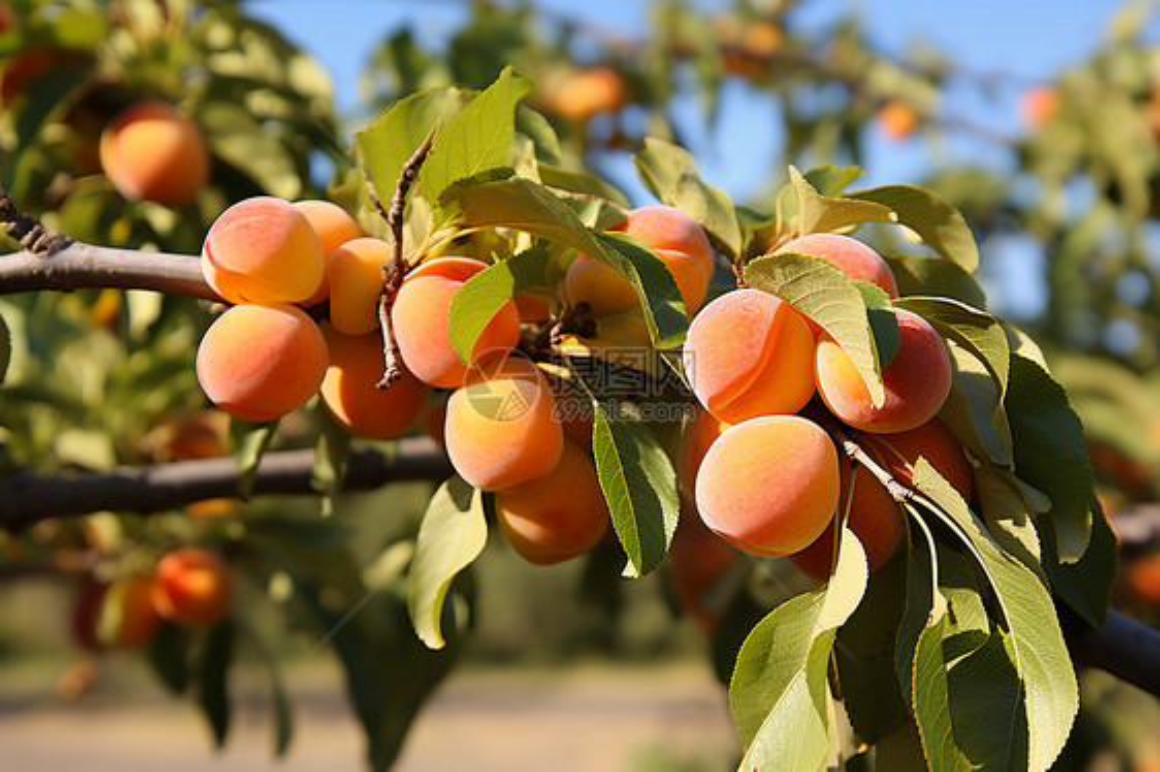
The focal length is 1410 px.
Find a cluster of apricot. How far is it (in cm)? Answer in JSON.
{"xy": [783, 420], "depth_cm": 45.7}
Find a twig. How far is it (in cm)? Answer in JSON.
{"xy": [397, 259], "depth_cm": 49.4}
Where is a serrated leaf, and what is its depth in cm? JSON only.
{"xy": [581, 238], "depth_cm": 44.6}
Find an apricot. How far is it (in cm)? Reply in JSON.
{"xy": [768, 484], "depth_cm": 44.2}
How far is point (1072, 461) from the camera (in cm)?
46.8
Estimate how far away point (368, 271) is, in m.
0.50
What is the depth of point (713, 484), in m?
0.46
